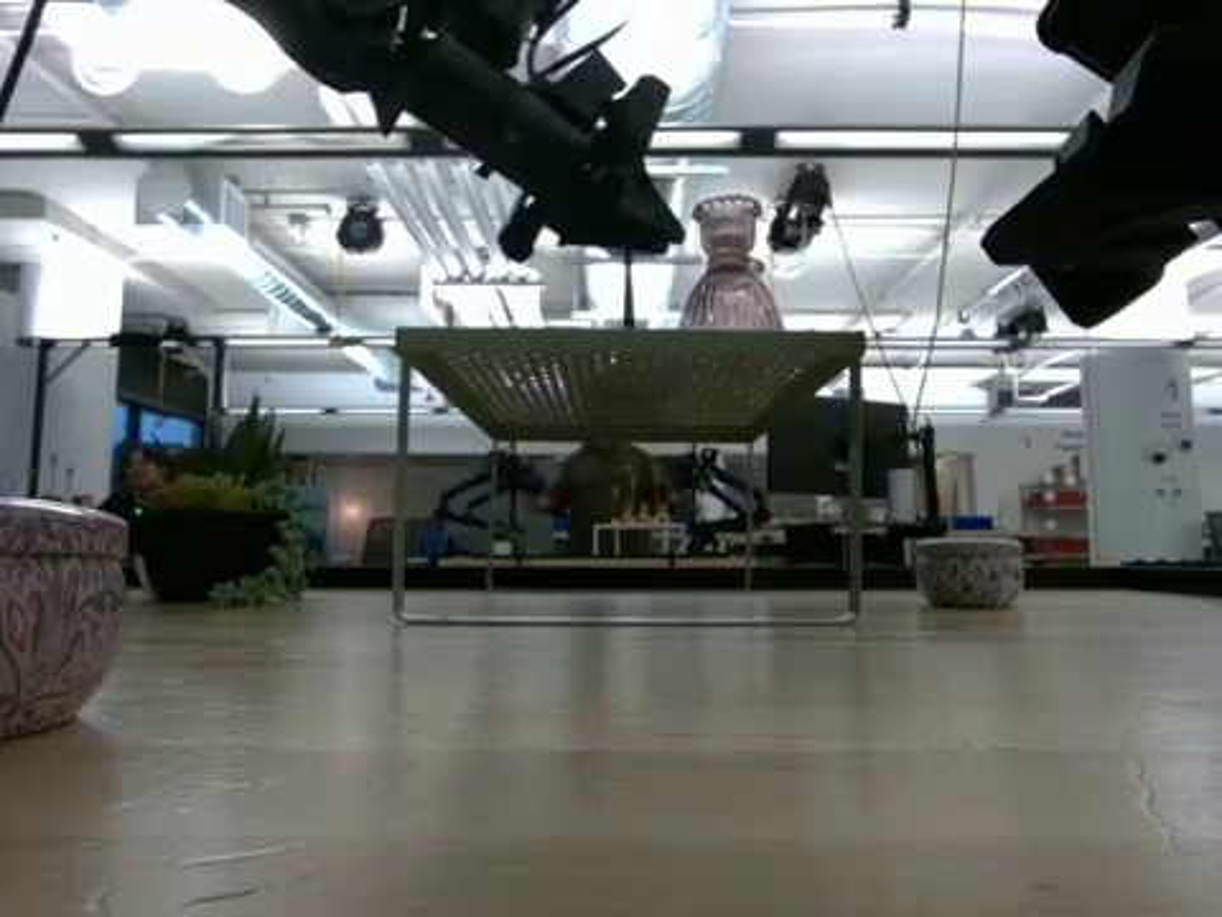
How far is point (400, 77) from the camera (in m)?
0.501
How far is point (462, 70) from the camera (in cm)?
50.8
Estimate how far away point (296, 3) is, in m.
0.471
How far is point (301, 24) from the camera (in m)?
0.484
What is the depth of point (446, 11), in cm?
52.0
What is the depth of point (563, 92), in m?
0.544
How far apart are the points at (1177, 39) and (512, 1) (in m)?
0.400
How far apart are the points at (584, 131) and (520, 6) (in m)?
0.087
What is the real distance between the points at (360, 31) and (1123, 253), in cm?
42.1
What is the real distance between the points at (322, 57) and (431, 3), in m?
0.080
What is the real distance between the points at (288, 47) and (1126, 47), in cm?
45.1
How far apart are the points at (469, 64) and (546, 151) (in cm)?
6.8
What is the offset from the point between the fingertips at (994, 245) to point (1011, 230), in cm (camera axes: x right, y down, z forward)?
0.3, -0.4, -0.5
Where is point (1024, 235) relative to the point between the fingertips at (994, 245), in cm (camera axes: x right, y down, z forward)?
0.7, -0.2, -0.6
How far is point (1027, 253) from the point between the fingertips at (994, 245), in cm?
1.0
